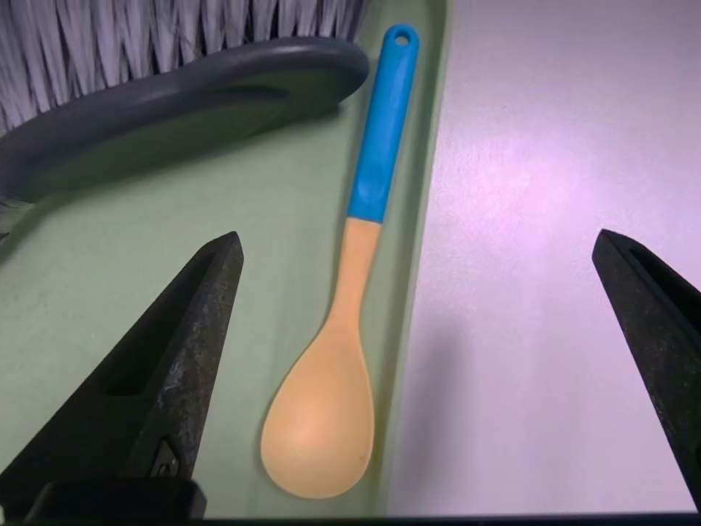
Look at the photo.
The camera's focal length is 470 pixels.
Tell me the distance between the camera and the green tray at (63, 307). Use inches. Reply in plain English.
Approximately 7.5 inches.
Does the blue handle at (377, 156) or the grey brush at (157, 109) sit farther from the camera? Reply in plain English.
Looks like the blue handle.
Depth ordering question: the surface at (117, 79) in front of the surface at (480, 155) relative to the camera?
Yep
What distance is the surface at (301, 432) from the camera at? Use inches. Reply in plain English.
Depth: 7.2 inches.
